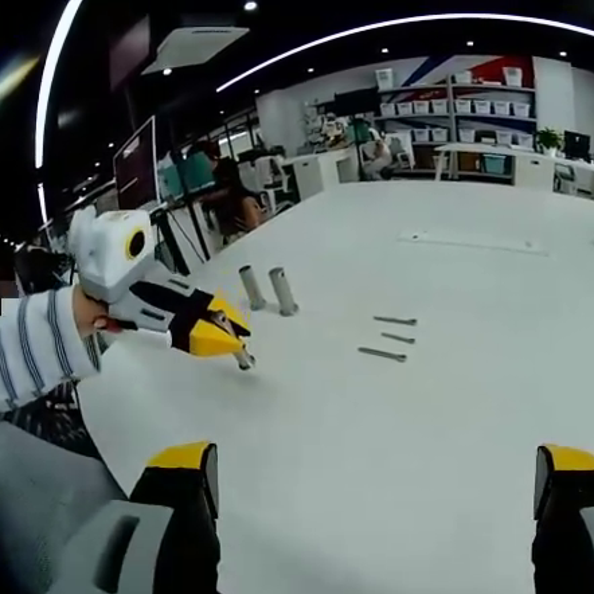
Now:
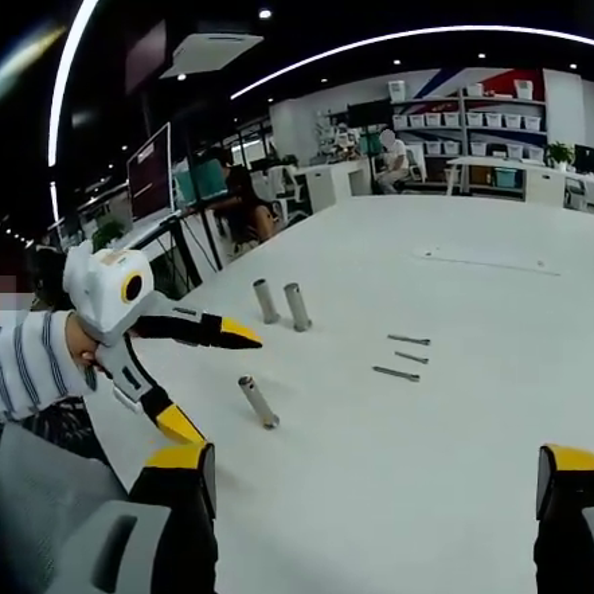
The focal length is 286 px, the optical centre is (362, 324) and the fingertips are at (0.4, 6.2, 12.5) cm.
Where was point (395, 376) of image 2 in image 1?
[381, 357]
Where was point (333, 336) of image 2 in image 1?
[320, 319]
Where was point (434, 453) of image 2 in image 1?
[423, 435]
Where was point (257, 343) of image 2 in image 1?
[245, 330]
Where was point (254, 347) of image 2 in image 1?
[243, 335]
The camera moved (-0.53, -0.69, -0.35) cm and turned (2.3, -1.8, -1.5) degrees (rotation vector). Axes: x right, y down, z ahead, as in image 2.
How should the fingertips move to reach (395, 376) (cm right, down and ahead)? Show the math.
Match in image 1: (381, 357)
Lens distortion: small
With the camera's turn undone = (381, 357) rotated by (-2.3, 1.8, 1.5) degrees = (389, 369)
Parallax in y = 369 - 376 = -7 px, too small to triangulate
Depth by eye ≈ 29.2 cm
Right of the camera = (x - centre x) × depth / focal length = (395 - 362) × 29.2 / 286 = 3.4 cm
Down from the camera = (y - centre y) × depth / focal length = (376 - 324) × 29.2 / 286 = 5.3 cm
From the fingertips = (right, down, depth) - fingertips = (3.4, 5.3, 29.2) - (0.4, 6.2, 12.5) = (3.0, -0.9, 16.7) cm
Would closing now pinch that exact spot? no
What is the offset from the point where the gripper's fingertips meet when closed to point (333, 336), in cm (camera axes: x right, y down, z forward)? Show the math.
Match in image 1: (320, 319)
Lens distortion: small
With the camera's turn undone = (320, 319) rotated by (-2.3, 1.8, 1.5) degrees = (329, 330)
Parallax in y = 330 - 336 = -6 px, too small to triangulate
Depth by eye ≈ 36.4 cm
Right of the camera = (x - centre x) × depth / focal length = (333 - 362) × 36.4 / 286 = -3.7 cm
Down from the camera = (y - centre y) × depth / focal length = (336 - 324) × 36.4 / 286 = 1.5 cm
From the fingertips = (right, down, depth) - fingertips = (-3.7, 1.5, 36.4) - (0.4, 6.2, 12.5) = (-4.1, -4.7, 23.9) cm
Would closing now pinch that exact spot? no
